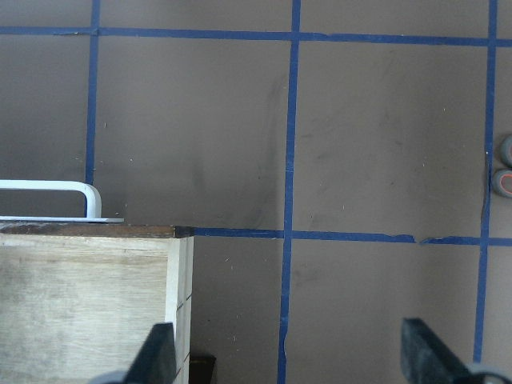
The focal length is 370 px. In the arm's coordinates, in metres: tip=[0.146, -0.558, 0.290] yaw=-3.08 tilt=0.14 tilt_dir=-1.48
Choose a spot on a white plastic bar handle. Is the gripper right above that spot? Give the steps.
White plastic bar handle: at (93, 198)
Spot straight below the gripper: (271, 249)
Offset right in the image ≈ -0.151 m
Offset up in the image ≈ 0.062 m
Image right, in the arm's axes = (cos(yaw), sin(yaw)) = (cos(-3.08), sin(-3.08)) = (-0.998, -0.062)
Image up, in the arm's axes = (-sin(yaw), cos(yaw)) = (0.062, -0.998)
Move = offset right × image right + offset up × image up = -0.151 × (-0.998, -0.062) + 0.062 × (0.062, -0.998) = (0.155, -0.053) m
New position = tip + move = (0.146, -0.558) + (0.155, -0.053) = (0.301, -0.611) m
Length of the move = √(0.155² + (-0.053)²) = 0.164 m
Lined up (within 0.02 m)? 0.164 ≥ 0.02, so no
